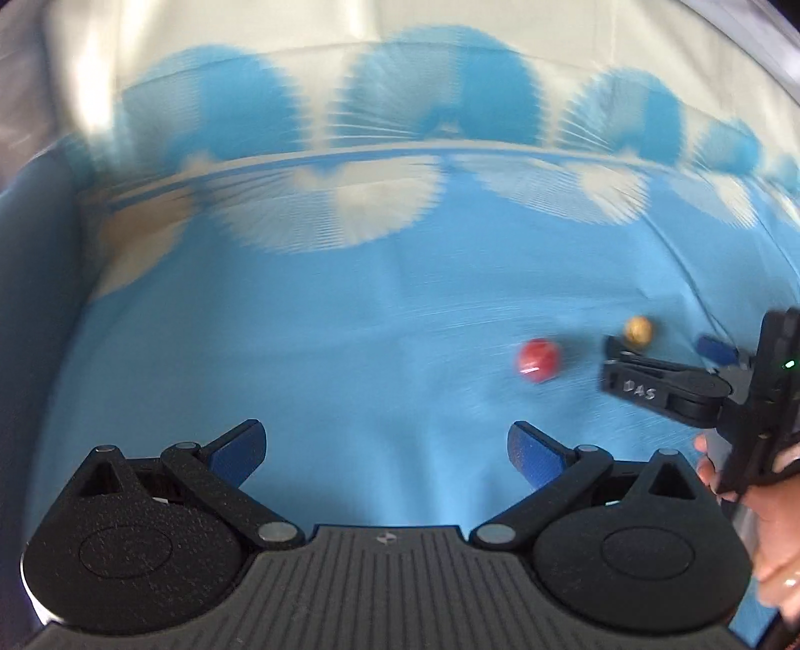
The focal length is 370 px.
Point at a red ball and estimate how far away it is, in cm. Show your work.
Location: (537, 360)
Edge pixels: (538, 338), (538, 383)
Size in pixels = 383 − 338 = 45 px
True size ≈ 3.0 cm
Depth = focal length × true size ÷ size in pixels = 370 × 3.0 ÷ 45 = 24.7 cm
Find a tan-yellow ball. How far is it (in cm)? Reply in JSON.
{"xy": [638, 330], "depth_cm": 24.9}
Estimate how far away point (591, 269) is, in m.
0.305
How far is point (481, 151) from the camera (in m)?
0.414
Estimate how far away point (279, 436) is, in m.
0.230
